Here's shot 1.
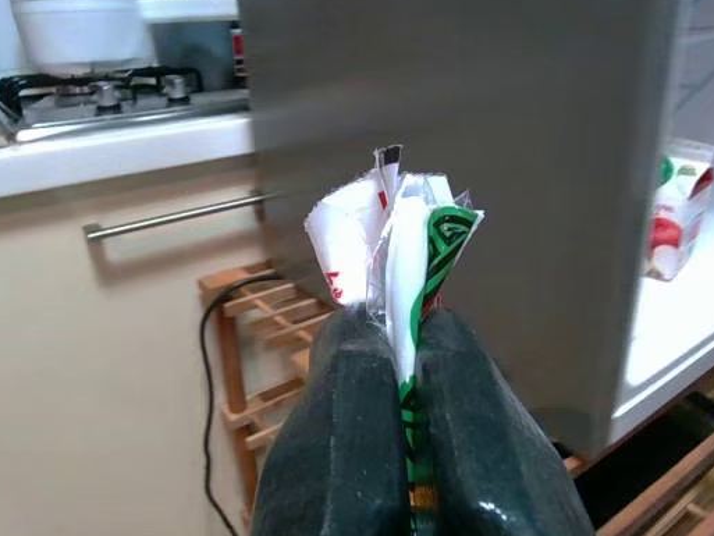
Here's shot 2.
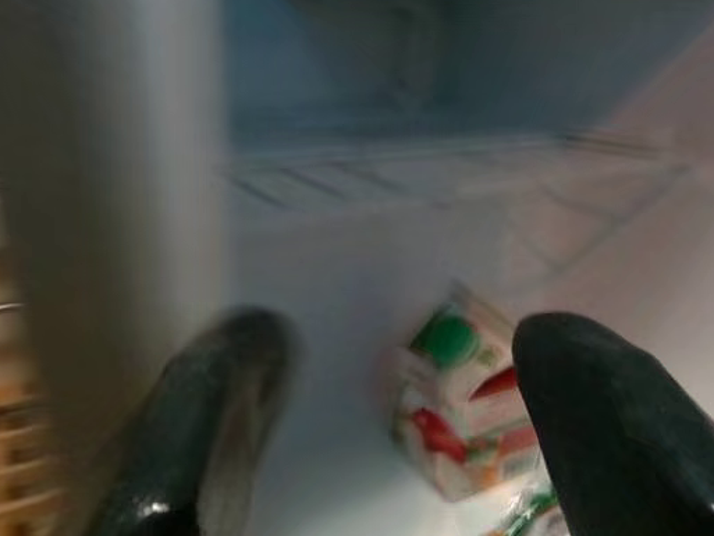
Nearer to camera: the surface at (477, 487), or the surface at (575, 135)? The surface at (477, 487)
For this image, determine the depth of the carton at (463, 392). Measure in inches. 11.8in
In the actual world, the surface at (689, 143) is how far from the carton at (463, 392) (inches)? 8.6in
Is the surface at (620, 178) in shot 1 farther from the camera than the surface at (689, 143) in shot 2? Nope
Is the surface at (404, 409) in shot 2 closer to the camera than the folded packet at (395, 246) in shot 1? Nope
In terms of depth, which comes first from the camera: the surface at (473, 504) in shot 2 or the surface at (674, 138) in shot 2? The surface at (473, 504) in shot 2
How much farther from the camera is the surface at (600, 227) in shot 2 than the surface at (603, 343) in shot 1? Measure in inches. 3.4in
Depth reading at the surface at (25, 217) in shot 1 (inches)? 17.9in
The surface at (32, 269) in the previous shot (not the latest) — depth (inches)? 18.5in
